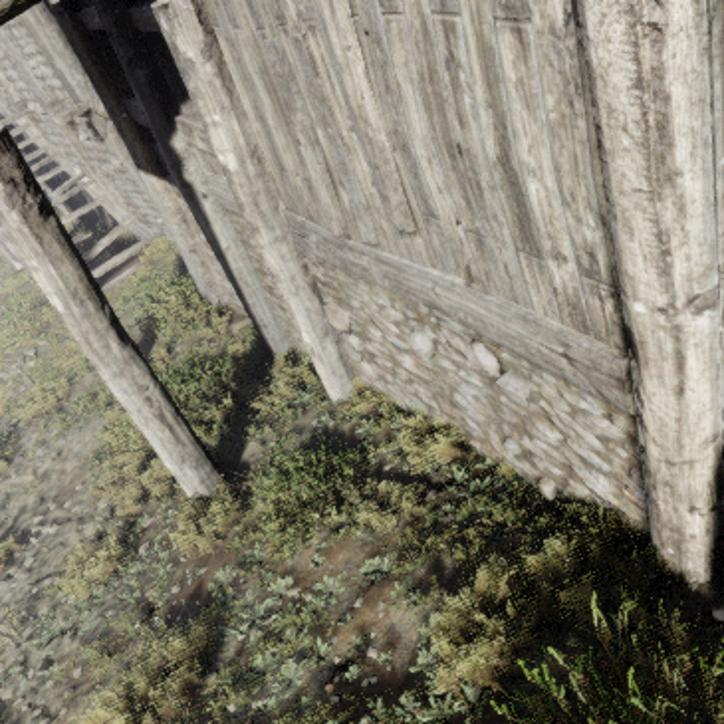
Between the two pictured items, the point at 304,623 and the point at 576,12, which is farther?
the point at 304,623

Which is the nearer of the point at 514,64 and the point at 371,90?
the point at 514,64

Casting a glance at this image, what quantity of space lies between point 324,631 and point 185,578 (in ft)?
7.23

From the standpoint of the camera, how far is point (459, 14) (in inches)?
117

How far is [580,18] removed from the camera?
232 centimetres

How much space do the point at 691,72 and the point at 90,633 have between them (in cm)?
736

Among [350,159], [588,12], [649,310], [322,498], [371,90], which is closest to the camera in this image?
[588,12]

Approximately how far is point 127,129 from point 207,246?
2.06 m

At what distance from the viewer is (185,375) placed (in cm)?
979

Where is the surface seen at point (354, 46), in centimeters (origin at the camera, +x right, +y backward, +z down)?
(-2, -377, -186)

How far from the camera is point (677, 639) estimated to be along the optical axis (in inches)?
127

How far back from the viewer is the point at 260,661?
17.5 ft

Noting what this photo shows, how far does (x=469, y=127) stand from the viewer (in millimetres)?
3289

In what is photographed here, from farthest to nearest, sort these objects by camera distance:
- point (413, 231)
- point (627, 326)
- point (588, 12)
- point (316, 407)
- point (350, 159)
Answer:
point (316, 407) > point (350, 159) > point (413, 231) > point (627, 326) > point (588, 12)

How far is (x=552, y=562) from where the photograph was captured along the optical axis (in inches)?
170

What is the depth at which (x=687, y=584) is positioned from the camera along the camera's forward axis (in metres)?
3.84

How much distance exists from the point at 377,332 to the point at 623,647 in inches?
151

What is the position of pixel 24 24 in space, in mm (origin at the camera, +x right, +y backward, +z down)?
(-5766, -12190, -5930)

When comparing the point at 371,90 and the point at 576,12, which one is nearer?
the point at 576,12

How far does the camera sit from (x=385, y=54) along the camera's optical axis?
366 centimetres

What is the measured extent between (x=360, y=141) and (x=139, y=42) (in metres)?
4.23

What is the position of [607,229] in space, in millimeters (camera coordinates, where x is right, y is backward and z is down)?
(1175, -2862, -635)

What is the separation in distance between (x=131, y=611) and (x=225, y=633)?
158 cm
